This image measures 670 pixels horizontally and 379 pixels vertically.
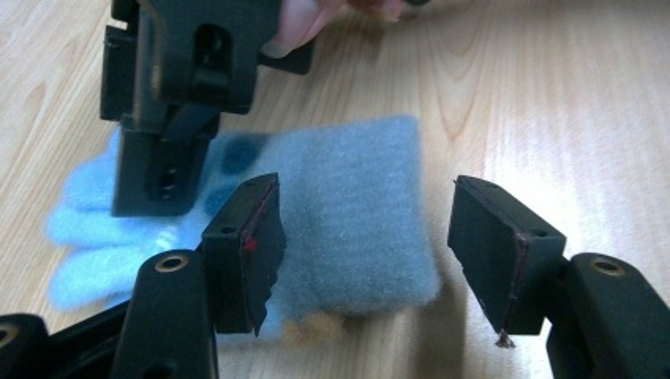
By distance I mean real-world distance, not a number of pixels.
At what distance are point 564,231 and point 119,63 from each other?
0.177 m

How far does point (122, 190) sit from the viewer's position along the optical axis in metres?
0.101

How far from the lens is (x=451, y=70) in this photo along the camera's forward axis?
0.503ft

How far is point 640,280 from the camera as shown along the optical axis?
0.198 feet

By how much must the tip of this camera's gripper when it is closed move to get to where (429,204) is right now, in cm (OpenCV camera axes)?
(2.5, -0.2, 1.3)

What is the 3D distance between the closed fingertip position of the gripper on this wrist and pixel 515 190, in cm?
5.7

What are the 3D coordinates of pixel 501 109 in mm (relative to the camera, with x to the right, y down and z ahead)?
(68, -33, 140)

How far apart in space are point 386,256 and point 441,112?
8.4 cm

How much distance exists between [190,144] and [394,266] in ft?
0.224

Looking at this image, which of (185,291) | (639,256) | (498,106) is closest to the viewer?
(185,291)

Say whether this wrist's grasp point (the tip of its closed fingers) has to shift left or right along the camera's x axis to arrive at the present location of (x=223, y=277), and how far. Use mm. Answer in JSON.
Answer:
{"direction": "left", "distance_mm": 32}

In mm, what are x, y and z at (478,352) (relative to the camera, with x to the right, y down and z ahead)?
(43, 49, 102)

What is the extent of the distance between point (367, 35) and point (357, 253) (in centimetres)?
12.7

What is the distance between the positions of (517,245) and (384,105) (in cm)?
9.6

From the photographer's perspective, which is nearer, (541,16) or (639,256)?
(639,256)

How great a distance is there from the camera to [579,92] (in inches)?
5.43

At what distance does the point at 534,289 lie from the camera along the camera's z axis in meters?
0.070

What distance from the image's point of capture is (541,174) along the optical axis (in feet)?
0.409

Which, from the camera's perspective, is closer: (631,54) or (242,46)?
(242,46)

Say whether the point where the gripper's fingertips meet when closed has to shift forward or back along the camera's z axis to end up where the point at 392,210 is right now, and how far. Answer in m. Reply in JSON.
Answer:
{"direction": "back", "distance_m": 0.027}

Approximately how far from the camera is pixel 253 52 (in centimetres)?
8.0

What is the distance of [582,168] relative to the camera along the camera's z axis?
0.124m

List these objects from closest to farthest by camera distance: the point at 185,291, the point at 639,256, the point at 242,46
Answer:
1. the point at 185,291
2. the point at 242,46
3. the point at 639,256

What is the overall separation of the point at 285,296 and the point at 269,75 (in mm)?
118

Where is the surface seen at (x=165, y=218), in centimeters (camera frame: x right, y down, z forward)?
(-5.7, 1.0, 11.5)

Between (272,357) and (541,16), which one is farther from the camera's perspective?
(541,16)

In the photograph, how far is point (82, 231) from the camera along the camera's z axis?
0.124 m
